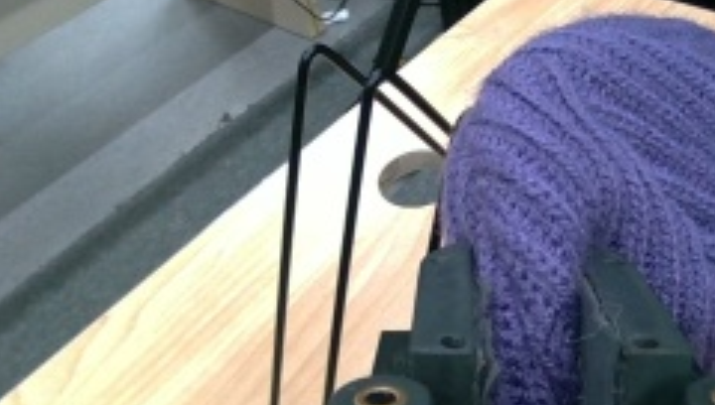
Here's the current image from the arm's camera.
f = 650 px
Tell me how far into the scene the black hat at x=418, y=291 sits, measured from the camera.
There isn't a black hat in this view.
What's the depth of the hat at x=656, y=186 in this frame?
About 4.3 inches from the camera.
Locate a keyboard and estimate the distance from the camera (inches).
There isn't a keyboard in this view.
